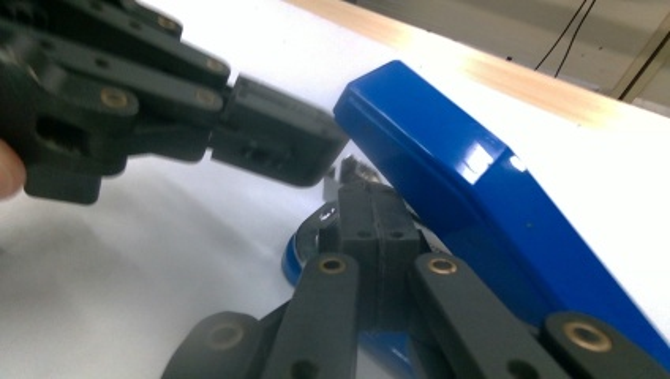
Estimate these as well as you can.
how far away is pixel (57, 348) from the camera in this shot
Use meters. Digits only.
0.115
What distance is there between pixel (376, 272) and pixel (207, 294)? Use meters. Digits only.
0.083
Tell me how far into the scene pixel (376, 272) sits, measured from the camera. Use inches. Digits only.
2.9
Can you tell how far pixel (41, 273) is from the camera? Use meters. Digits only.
0.133
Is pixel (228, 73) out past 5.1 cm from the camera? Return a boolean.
True
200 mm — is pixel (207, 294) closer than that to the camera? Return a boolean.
True
